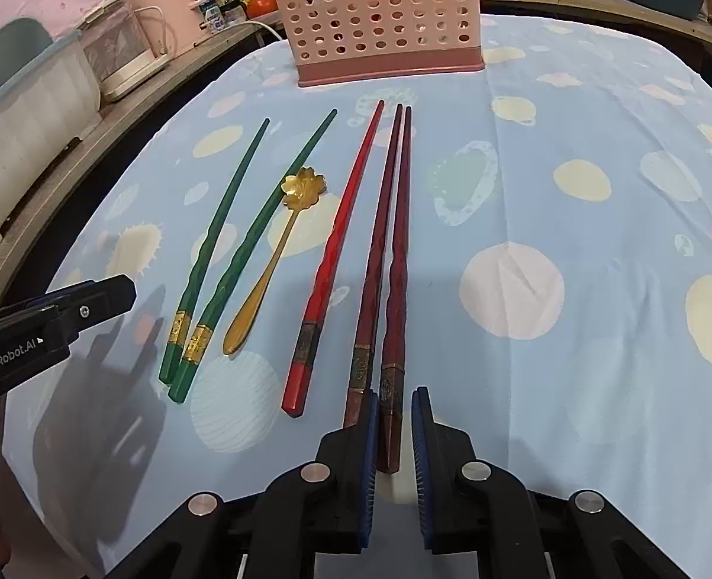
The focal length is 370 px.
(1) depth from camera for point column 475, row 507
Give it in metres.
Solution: That's 0.061 m.
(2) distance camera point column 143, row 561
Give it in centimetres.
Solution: It's roughly 4.4 cm from the lens.
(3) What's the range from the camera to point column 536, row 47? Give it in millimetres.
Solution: Somewhere near 306 mm.
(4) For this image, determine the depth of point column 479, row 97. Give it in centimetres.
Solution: 24.4 cm.
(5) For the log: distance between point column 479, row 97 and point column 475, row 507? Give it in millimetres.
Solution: Estimated: 275 mm.
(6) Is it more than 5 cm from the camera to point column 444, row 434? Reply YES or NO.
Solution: YES
